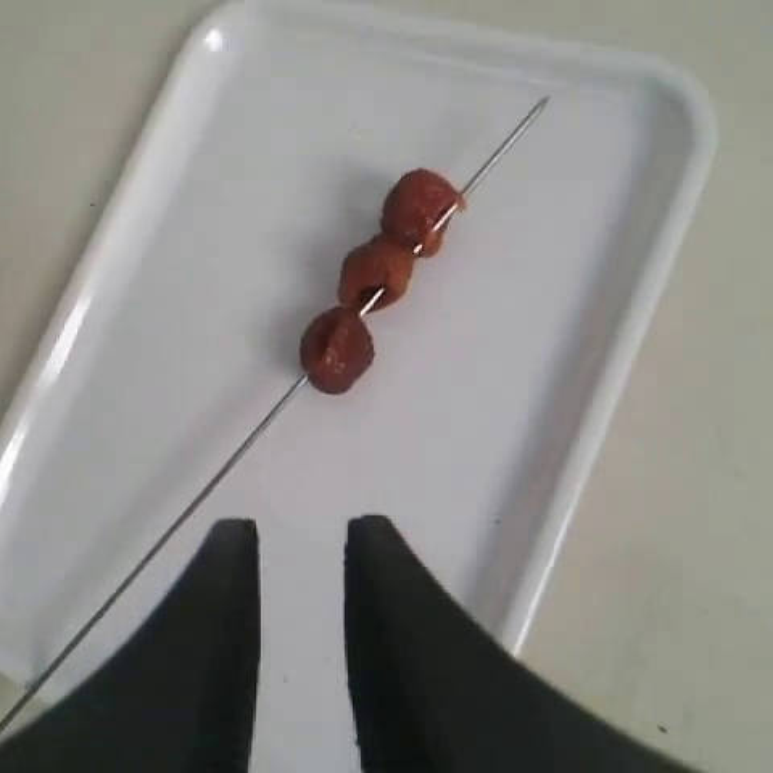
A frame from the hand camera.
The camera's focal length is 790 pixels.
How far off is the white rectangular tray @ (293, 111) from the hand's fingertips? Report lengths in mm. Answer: 207 mm.
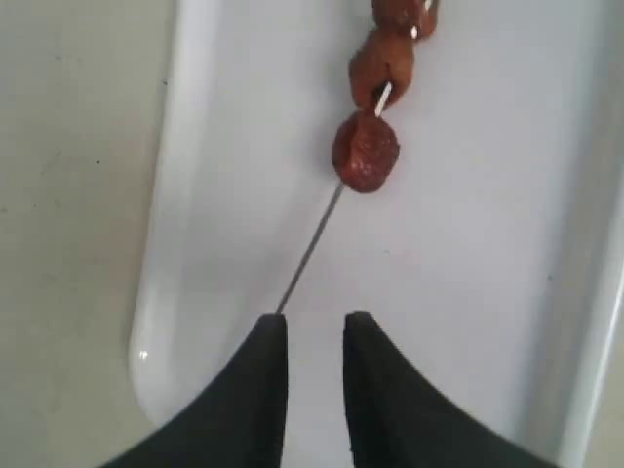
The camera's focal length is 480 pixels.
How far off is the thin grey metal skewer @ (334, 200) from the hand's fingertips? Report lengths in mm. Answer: 75 mm.
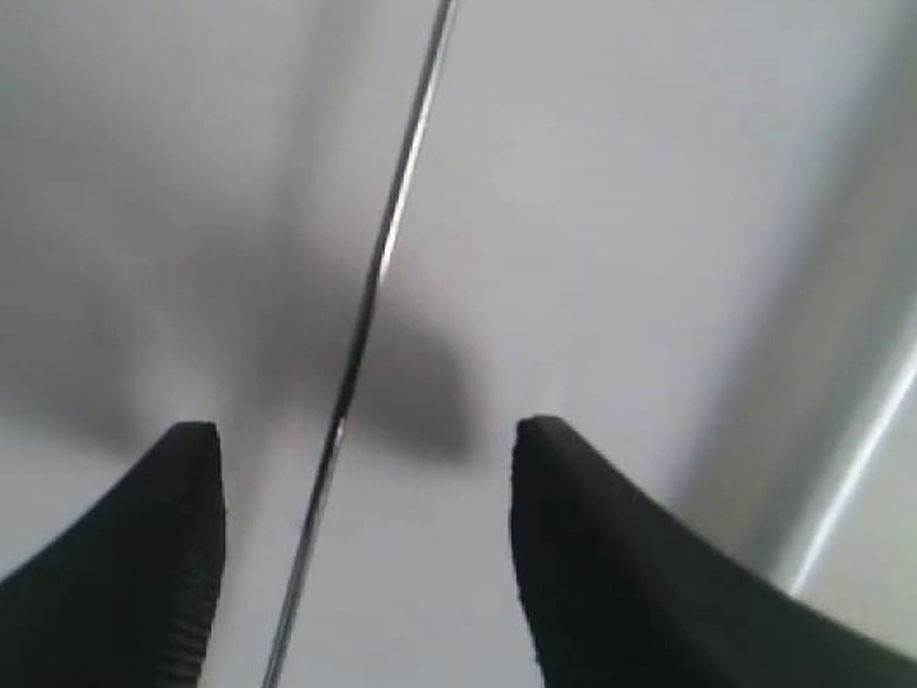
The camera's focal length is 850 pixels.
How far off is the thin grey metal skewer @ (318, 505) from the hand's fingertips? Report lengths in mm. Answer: 14 mm.
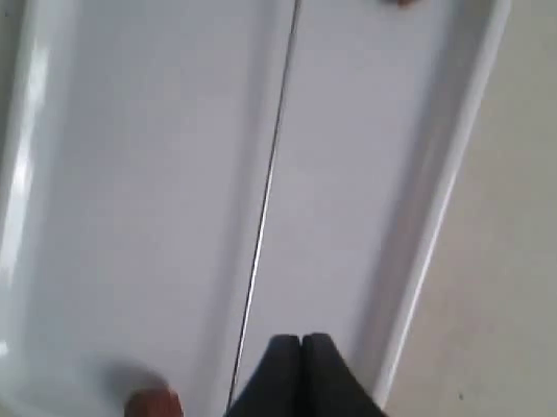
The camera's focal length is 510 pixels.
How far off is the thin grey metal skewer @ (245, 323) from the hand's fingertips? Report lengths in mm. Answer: 116 mm.
